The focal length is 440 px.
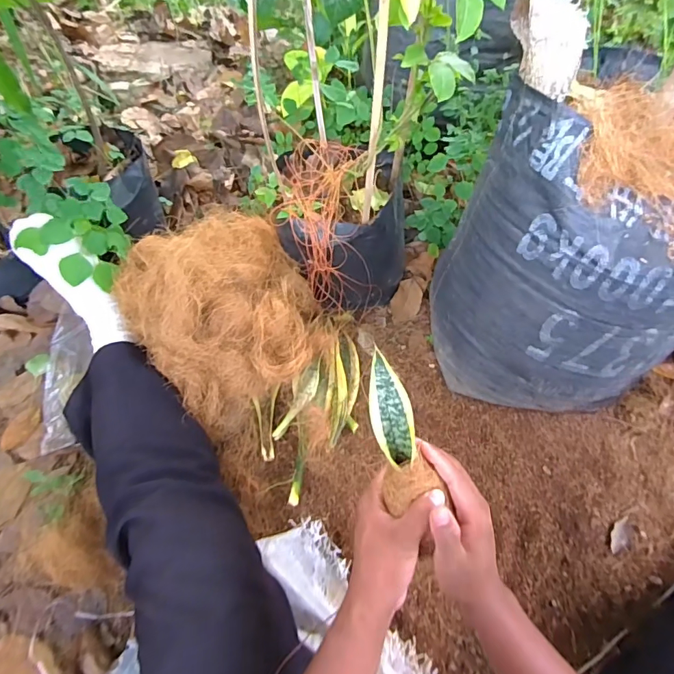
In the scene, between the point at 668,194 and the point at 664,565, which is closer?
the point at 668,194

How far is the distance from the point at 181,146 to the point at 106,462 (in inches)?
26.82

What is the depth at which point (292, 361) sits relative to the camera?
2.149 feet

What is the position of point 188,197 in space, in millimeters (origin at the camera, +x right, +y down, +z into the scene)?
(-315, -296, 936)

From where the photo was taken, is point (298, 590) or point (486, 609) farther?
point (298, 590)

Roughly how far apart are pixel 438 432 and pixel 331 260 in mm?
330

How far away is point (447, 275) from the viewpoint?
705 millimetres

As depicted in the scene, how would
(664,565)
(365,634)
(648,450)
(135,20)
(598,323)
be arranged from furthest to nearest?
(135,20) > (648,450) > (664,565) > (598,323) > (365,634)

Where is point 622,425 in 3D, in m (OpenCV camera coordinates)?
(0.457, 0.141, 0.704)

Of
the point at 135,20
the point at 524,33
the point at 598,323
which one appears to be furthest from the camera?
the point at 135,20

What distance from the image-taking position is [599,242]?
1.602 feet

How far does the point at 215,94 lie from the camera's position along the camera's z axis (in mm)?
1094

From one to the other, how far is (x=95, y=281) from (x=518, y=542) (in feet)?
2.43

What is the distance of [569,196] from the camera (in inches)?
19.04

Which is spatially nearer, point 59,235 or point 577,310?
point 577,310

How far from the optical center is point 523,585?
0.61 meters

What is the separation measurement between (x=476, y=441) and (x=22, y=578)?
661mm

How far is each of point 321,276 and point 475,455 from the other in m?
0.38

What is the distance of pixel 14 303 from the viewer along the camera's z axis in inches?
30.10

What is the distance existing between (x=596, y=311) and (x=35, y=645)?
0.80m

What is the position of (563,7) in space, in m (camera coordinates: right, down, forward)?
(0.231, -0.335, 0.449)

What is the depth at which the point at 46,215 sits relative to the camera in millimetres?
652

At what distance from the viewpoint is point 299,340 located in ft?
2.20
